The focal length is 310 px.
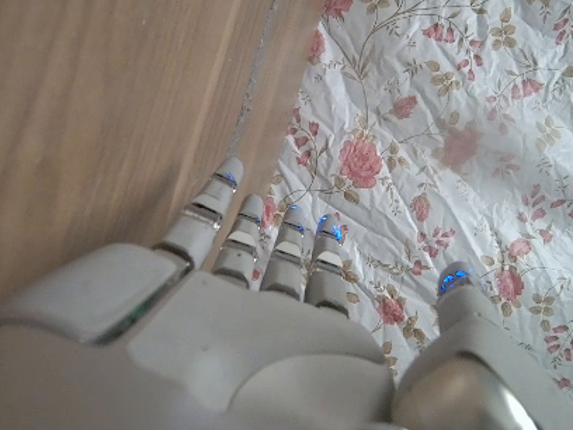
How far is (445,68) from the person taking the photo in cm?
52.1

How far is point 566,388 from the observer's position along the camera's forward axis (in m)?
0.515

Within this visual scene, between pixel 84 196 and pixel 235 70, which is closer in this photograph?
pixel 84 196

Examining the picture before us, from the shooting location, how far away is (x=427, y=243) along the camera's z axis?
0.533 m

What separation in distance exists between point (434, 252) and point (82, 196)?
52.9 cm

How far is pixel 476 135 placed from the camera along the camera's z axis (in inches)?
20.54

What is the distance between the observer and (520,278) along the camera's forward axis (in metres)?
0.516

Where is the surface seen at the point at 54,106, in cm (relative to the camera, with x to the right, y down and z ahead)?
(-7.6, -3.3, 11.2)

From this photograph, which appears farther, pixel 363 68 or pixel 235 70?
pixel 363 68

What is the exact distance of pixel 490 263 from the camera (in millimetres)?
521

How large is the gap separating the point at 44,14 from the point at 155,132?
0.245 ft

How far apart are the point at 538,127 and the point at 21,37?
0.666 m

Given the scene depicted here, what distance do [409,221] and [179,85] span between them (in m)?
0.458

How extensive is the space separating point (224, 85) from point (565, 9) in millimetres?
612

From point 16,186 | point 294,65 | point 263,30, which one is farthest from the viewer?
point 294,65

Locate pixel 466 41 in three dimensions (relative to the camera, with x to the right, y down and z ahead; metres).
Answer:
(0.312, -0.275, 0.518)

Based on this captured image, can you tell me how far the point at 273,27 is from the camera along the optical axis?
310mm

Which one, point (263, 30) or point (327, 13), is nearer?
point (263, 30)

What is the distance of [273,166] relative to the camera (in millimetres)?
522

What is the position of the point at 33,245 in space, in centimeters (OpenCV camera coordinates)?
(-9.0, 1.0, 12.1)

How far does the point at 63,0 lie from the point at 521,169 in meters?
0.633

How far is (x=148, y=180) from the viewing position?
0.180m

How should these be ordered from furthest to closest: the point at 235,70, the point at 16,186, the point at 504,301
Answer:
the point at 504,301 → the point at 235,70 → the point at 16,186
